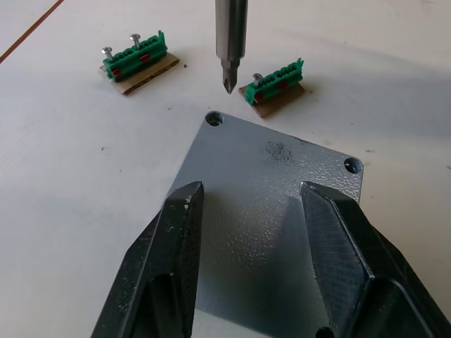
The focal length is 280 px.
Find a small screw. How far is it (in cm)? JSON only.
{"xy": [107, 51], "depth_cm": 17.6}
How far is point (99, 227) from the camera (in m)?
0.148
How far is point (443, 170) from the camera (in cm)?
18.5
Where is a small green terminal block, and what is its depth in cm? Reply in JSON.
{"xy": [263, 88], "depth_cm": 18.5}
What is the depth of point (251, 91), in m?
0.185
